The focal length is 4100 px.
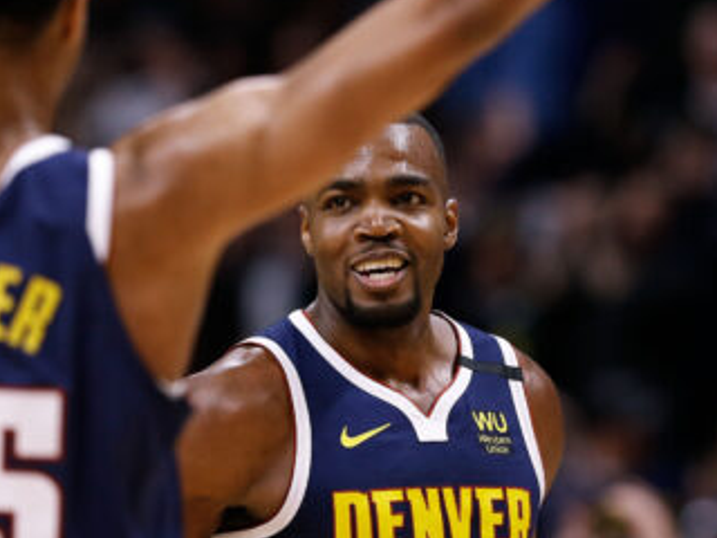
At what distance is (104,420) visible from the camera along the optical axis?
6.27 metres

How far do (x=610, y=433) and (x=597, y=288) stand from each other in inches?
57.5

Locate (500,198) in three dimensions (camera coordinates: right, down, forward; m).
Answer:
(0.88, -0.44, 25.27)

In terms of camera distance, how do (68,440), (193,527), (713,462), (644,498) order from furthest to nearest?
(713,462) > (644,498) > (193,527) > (68,440)

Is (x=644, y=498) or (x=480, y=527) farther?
(x=644, y=498)

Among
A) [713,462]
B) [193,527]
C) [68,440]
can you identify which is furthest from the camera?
[713,462]

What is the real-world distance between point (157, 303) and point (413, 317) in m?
4.14

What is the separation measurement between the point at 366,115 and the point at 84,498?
73cm

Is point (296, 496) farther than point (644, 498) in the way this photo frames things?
No

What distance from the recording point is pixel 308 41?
27.1 m

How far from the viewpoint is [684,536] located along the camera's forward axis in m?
20.7

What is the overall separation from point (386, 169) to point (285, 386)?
858 mm

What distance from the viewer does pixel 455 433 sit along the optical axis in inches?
404

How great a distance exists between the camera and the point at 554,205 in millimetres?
25165

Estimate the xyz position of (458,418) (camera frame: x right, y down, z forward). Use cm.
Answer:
(25, 38, 1035)

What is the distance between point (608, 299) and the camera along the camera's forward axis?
23261 mm

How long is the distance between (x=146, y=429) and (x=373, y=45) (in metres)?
0.69

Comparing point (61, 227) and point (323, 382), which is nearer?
point (61, 227)

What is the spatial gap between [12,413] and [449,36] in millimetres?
882

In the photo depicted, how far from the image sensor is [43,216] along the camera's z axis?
20.6 feet

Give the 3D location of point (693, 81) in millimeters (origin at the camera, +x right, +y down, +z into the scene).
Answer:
(2060, -1150, 25195)

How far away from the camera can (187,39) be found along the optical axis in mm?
27943

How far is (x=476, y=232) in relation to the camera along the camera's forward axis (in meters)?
24.6
